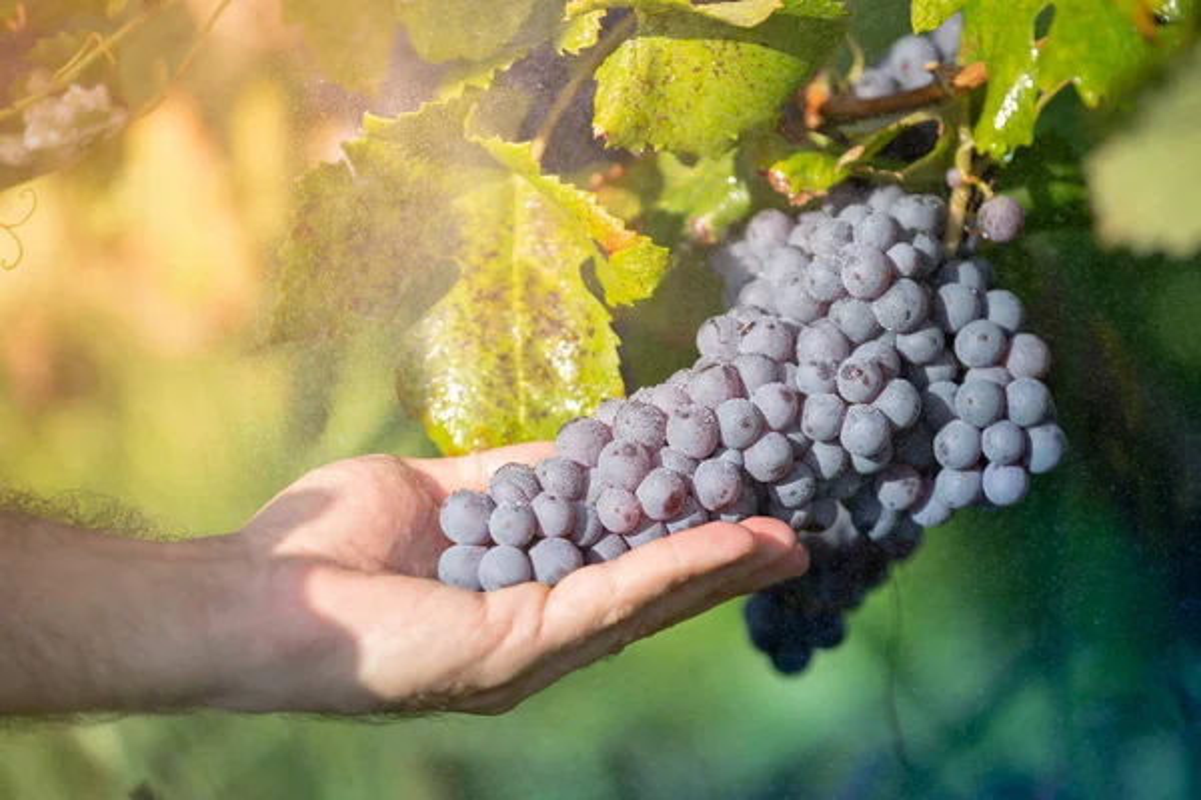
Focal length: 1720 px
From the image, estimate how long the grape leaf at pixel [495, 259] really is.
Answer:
12.2 centimeters
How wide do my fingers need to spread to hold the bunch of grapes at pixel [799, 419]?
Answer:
10.9 centimeters
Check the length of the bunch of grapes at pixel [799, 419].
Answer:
18.9 centimeters
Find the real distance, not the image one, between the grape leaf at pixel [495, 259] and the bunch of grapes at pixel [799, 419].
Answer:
12.9 centimeters
